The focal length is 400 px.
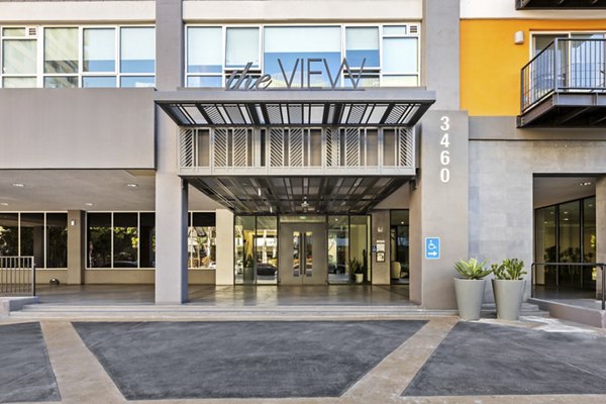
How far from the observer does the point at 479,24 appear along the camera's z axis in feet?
35.3

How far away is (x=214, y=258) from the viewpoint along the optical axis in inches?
666

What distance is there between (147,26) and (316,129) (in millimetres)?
5553

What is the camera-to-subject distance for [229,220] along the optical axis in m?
16.8

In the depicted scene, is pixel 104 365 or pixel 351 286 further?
pixel 351 286

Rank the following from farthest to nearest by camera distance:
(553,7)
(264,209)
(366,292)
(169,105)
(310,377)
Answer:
(264,209) > (366,292) > (553,7) > (169,105) > (310,377)

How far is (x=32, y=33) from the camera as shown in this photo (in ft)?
36.6

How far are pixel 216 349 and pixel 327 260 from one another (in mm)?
10317

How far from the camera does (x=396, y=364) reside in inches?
239

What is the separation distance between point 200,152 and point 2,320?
244 inches

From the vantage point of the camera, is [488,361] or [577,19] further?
[577,19]

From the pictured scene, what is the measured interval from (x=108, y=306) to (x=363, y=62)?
8.98 metres

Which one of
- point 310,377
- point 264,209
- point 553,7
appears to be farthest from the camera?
point 264,209

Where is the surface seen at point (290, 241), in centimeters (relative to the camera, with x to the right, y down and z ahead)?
(-53, 167, 1684)

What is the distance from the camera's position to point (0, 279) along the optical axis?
12.5 metres

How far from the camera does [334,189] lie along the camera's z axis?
12.1 metres

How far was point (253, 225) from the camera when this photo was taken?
1711cm

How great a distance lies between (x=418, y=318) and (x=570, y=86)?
675cm

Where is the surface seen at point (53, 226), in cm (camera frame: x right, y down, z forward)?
(-1070, 106, 1727)

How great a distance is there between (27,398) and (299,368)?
3425 millimetres

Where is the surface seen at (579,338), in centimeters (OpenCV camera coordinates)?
(522, 259, 762)

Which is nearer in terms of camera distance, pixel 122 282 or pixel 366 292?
pixel 366 292

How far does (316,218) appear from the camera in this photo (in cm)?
1706
